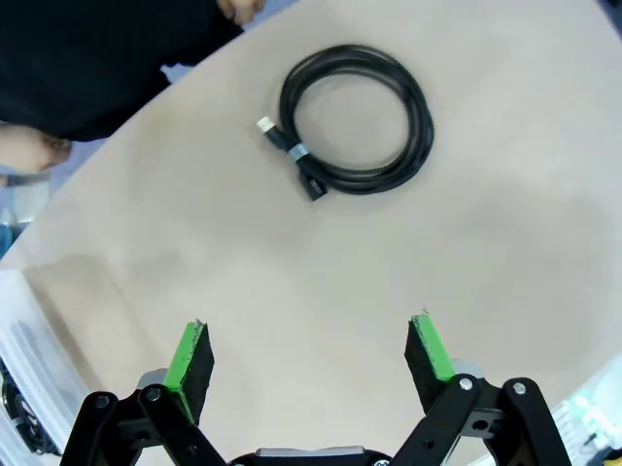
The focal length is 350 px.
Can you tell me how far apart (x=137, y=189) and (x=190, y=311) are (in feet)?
0.488

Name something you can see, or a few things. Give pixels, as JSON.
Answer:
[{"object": "coiled cable", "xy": [357, 120]}]

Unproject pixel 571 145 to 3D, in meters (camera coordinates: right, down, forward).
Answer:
(0.306, -0.110, 0.321)

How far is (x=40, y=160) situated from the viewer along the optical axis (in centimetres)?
41.1

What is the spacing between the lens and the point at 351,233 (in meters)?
0.350

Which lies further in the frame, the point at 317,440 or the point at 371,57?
the point at 317,440

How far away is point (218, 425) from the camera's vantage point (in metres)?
0.384

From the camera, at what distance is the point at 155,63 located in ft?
1.310

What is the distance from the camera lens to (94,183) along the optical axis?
36.5cm

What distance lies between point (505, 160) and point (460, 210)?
7.8cm

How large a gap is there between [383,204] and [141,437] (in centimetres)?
30.1

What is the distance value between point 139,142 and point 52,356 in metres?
0.303

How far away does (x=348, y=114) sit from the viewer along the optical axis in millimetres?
339

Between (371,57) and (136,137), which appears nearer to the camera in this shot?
(371,57)

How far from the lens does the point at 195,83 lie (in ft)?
1.135

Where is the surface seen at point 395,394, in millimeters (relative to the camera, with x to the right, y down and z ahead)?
(96, 176, 365)

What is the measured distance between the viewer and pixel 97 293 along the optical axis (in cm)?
37.9
